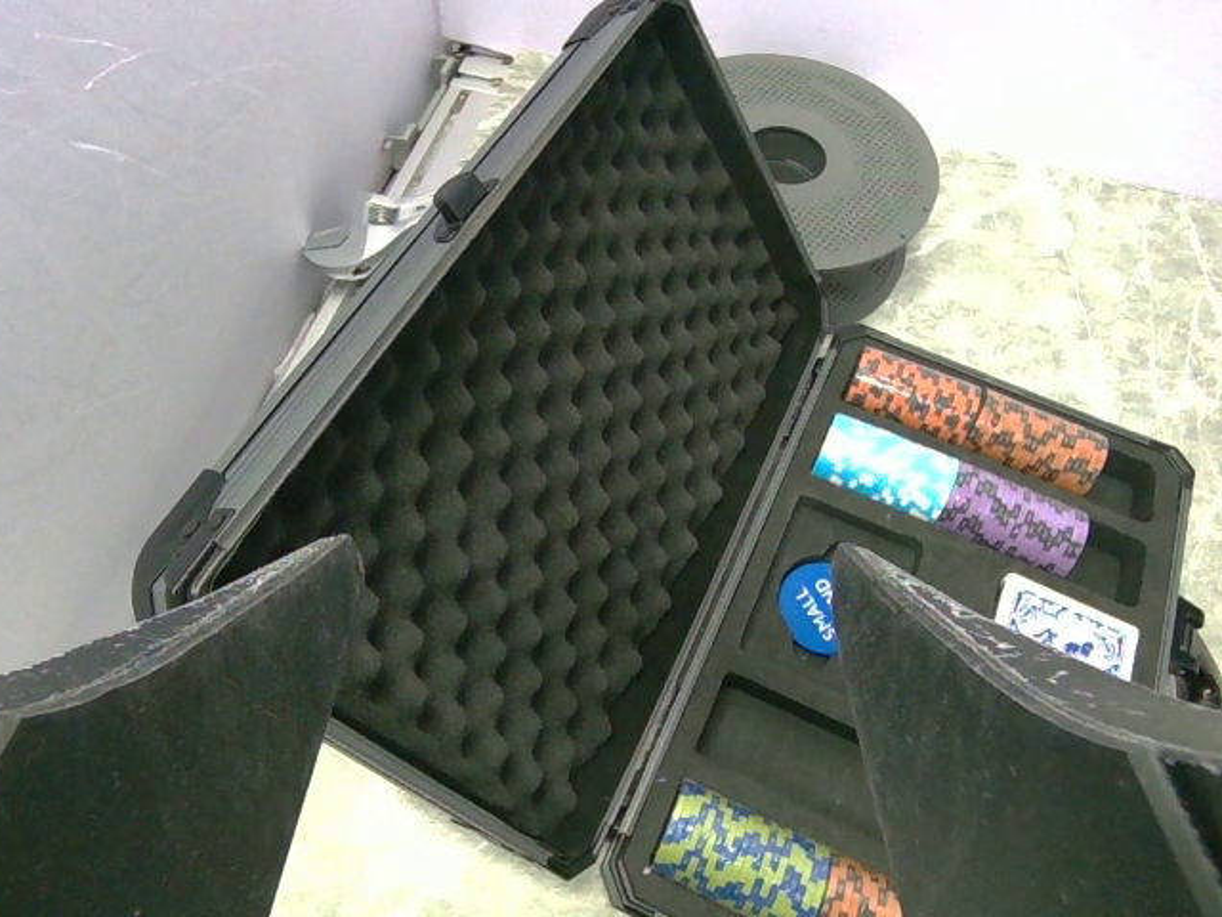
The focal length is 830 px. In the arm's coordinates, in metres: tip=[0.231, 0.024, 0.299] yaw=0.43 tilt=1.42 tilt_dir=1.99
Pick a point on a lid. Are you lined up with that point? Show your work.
Lid: pixel (524, 428)
Spot straight below the gripper: (570, 784)
Gap right in the image ≈ -0.026 m
Gap up in the image ≈ 0.120 m
Image right, in the arm's axes = (cos(yaw), sin(yaw)) = (cos(0.43), sin(0.43)) = (0.909, 0.417)
Image up, in the arm's axes = (-sin(yaw), cos(yaw)) = (-0.417, 0.909)
Move = gap right · image right + gap up · image up = -0.026 · (0.909, 0.417) + 0.120 · (-0.417, 0.909) = (-0.074, 0.098) m
Target = tip + move = (0.231, 0.024) + (-0.074, 0.098) = (0.157, 0.122) m
Length of the move = √((-0.074)² + 0.098²) = 0.123 m
Lined up (within 0.02 m)? 0.123 ≥ 0.02, so no
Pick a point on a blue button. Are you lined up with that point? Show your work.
Blue button: pixel (804, 587)
Spot straight below the gripper: (570, 784)
Gap right in the image ≈ 0.115 m
Gap up in the image ≈ 0.100 m
Image right, in the arm's axes = (cos(yaw), sin(yaw)) = (cos(0.43), sin(0.43)) = (0.909, 0.417)
Image up, in the arm's axes = (-sin(yaw), cos(yaw)) = (-0.417, 0.909)
Move = gap right · image right + gap up · image up = 0.115 · (0.909, 0.417) + 0.100 · (-0.417, 0.909) = (0.063, 0.139) m
Target = tip + move = (0.231, 0.024) + (0.063, 0.139) = (0.294, 0.163) m
Length of the move = √(0.063² + 0.139²) = 0.153 m
Lined up (within 0.02 m)? 0.153 ≥ 0.02, so no
